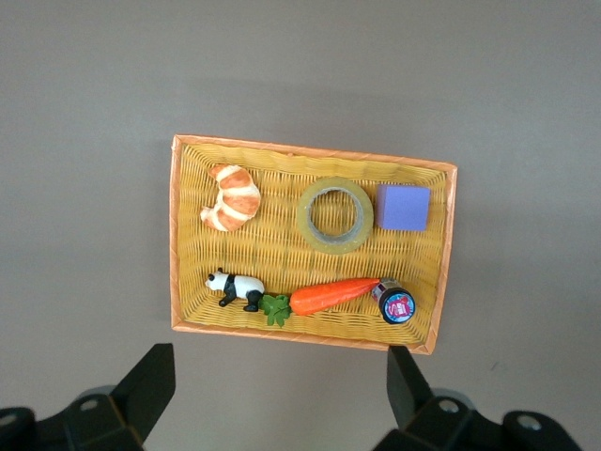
Operator: If the gripper must move toward the tape, should it shift right or left in the camera image?
Robot: right
Operator: To set a cup at the far left of the pair in the image, next to which object should it go, the croissant or the tape?
Robot: the croissant
